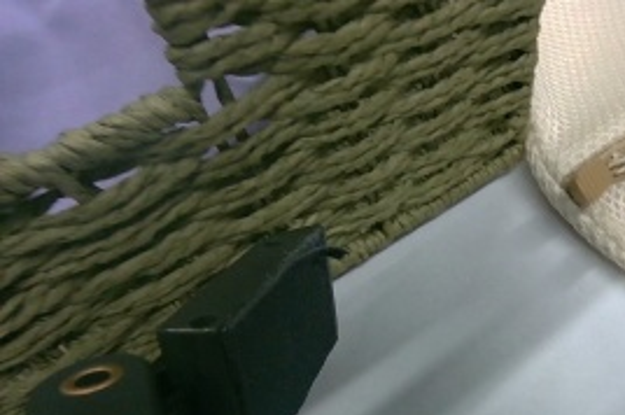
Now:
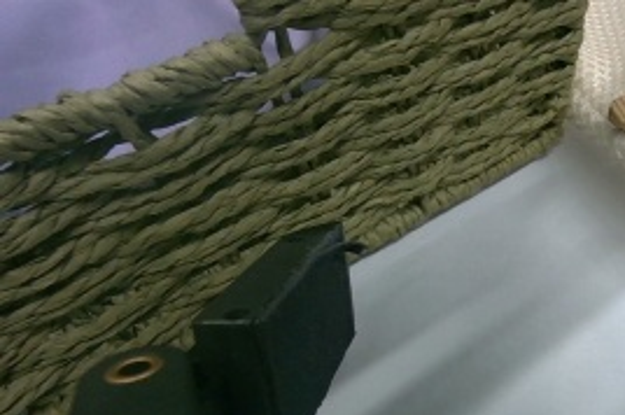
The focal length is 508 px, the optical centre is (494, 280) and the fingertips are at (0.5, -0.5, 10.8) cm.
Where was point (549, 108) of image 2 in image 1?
[508, 127]
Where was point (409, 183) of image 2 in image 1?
[369, 209]
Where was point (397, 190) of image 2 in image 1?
[357, 217]
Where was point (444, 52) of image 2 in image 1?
[392, 85]
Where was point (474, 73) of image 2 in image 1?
[426, 101]
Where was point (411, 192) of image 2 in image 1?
[372, 218]
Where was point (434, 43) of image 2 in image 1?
[381, 77]
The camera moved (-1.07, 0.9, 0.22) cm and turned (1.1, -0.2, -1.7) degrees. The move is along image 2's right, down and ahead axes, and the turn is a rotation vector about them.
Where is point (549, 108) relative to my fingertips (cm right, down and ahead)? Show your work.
Same point in image 1: (508, 127)
Lens distortion: small
With the camera's turn undone = (508, 127) rotated by (-1.1, 0.2, 1.7) degrees = (514, 138)
Shift in x = 514 − 549 = -35 px
Pixels from centre = 514 − 494 = 20 px
Depth = (focal length × move right − pixels from centre × move ahead) ÷ shift = (508 × (-1.07) − 20 × 0.22) ÷ (-35) = (-543.56 − 4.4) ÷ (-35) = -547.96 ÷ (-35) = 15.7 cm
Right of the camera = (x − centre x) × depth ÷ focal length = (549 − 494) × 15.7 ÷ 508 = 1.7 cm
Down from the camera = (y − centre y) × depth ÷ focal length = (108 − 280) × 15.7 ÷ 508 = -5.3 cm
From the fingertips = (right, down, depth) − fingertips = (1.7, -5.3, 15.7) − (0.5, -0.5, 10.8) = (1.2, -4.8, 4.9) cm
Between the fingers? no
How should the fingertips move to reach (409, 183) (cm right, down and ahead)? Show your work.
Same point in image 1: (369, 209)
Lens distortion: small
With the camera's turn undone = (369, 209) rotated by (-1.1, 0.2, 1.7) degrees = (373, 215)
Shift in x = 373 − 409 = -36 px
Pixels from centre = 373 − 494 = -121 px
Depth = (focal length × move right − pixels from centre × move ahead) ÷ shift = (508 × (-1.07) − (-121) × 0.22) ÷ (-36) = (-543.56 − (-26.62)) ÷ (-36) = -516.94 ÷ (-36) = 14.4 cm
Right of the camera = (x − centre x) × depth ÷ focal length = (409 − 494) × 14.4 ÷ 508 = -2.4 cm
Down from the camera = (y − centre y) × depth ÷ focal length = (183 − 280) × 14.4 ÷ 508 = -2.7 cm
From the fingertips = (right, down, depth) − fingertips = (-2.4, -2.7, 14.4) − (0.5, -0.5, 10.8) = (-2.9, -2.2, 3.6) cm
Between the fingers? no
